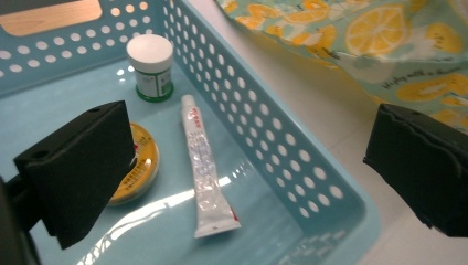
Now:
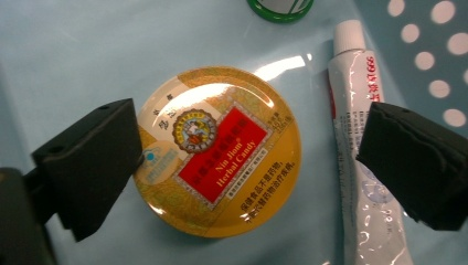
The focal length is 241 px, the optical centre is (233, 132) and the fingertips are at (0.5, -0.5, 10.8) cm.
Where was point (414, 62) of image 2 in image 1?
[220, 108]
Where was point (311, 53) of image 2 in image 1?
[173, 114]
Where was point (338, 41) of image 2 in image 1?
[182, 105]
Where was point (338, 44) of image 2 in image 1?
[182, 106]
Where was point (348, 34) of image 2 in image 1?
[185, 101]
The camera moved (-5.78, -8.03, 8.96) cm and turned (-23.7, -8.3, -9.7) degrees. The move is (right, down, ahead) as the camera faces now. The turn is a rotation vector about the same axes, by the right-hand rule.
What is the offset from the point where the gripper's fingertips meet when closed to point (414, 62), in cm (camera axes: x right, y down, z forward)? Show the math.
Same point in image 1: (220, 108)
Lens distortion: small
Without the rotation = (220, 108) rotated by (23.7, 8.3, 9.7) degrees = (270, -3)
Shift in x = 270 - 414 = -144 px
Pixels from centre = 270 - 233 = 37 px
Depth = (focal length * move right - pixels from centre * move ahead) / shift = (241 * (-5.78) - 37 * 8.96) / (-144) = (-1392.98 - 331.52) / (-144) = -1724.5 / (-144) = 12.0 cm
Right of the camera = (x - centre x) * depth / focal length = (414 - 233) * 12.0 / 241 = 9.0 cm
Down from the camera = (y - centre y) * depth / focal length = (62 - 132) * 12.0 / 241 = -3.5 cm
From the fingertips = (right, down, depth) - fingertips = (9.0, -3.5, 12.0) - (0.5, -0.5, 10.8) = (8.5, -3.0, 1.2) cm
Between the fingers? no
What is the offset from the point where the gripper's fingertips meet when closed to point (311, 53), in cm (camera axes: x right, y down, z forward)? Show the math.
Same point in image 1: (173, 114)
Lens distortion: small
Without the rotation = (173, 114) rotated by (23.7, 8.3, 9.7) degrees = (217, -2)
Shift in x = 217 - 311 = -94 px
Pixels from centre = 217 - 233 = -16 px
Depth = (focal length * move right - pixels from centre * move ahead) / shift = (241 * (-5.78) - (-16) * 8.96) / (-94) = (-1392.98 - (-143.36)) / (-94) = -1249.62 / (-94) = 13.3 cm
Right of the camera = (x - centre x) * depth / focal length = (311 - 233) * 13.3 / 241 = 4.3 cm
Down from the camera = (y - centre y) * depth / focal length = (53 - 132) * 13.3 / 241 = -4.4 cm
From the fingertips = (right, down, depth) - fingertips = (4.3, -4.4, 13.3) - (0.5, -0.5, 10.8) = (3.8, -3.9, 2.5) cm
Between the fingers? no
